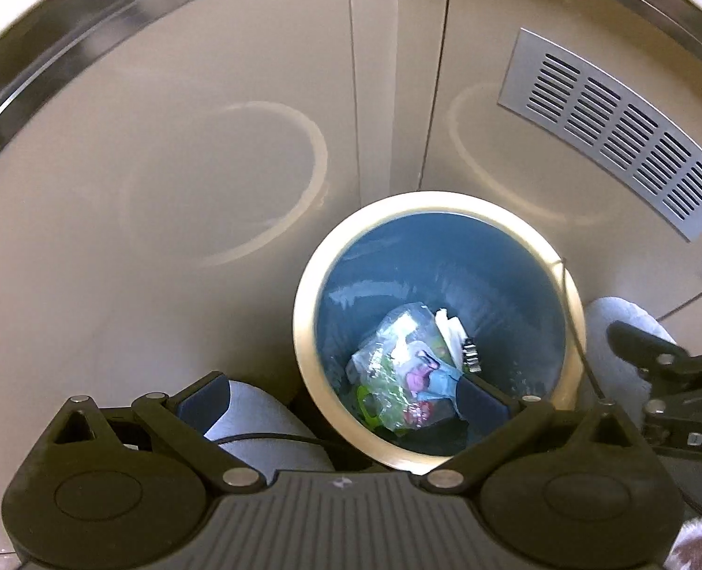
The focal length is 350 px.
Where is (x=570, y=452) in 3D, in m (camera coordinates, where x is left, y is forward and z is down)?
(-0.049, 0.059, 0.037)

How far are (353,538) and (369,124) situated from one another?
32.1 centimetres

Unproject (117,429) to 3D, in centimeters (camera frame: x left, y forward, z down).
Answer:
(6.7, 7.7, 4.1)

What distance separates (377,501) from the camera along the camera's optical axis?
0.053 m

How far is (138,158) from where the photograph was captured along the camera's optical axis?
0.128 metres

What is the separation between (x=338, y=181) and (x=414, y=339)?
0.175 m

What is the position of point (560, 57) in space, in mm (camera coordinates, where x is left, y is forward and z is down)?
(-137, 160, -149)

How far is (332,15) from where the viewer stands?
173 mm

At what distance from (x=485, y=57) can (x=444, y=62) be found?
0.115ft

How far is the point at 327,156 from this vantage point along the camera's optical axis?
27.5 centimetres

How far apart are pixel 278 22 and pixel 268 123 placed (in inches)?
2.55

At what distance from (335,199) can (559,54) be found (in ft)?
0.777

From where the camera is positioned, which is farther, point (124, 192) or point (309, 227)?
point (309, 227)

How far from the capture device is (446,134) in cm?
28.3

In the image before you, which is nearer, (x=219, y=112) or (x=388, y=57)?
(x=219, y=112)

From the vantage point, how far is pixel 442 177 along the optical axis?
13.03 inches

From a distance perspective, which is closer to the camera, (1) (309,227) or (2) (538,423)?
(2) (538,423)

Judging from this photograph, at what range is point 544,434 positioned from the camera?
7.7 centimetres

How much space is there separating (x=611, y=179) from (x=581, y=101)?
0.069m

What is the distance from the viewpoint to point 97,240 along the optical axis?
128 millimetres

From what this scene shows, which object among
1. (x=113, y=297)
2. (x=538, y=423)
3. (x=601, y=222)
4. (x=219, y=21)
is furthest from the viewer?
(x=601, y=222)

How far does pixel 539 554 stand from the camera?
0.114 ft

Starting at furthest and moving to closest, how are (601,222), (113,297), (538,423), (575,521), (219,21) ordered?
(601,222)
(113,297)
(219,21)
(538,423)
(575,521)
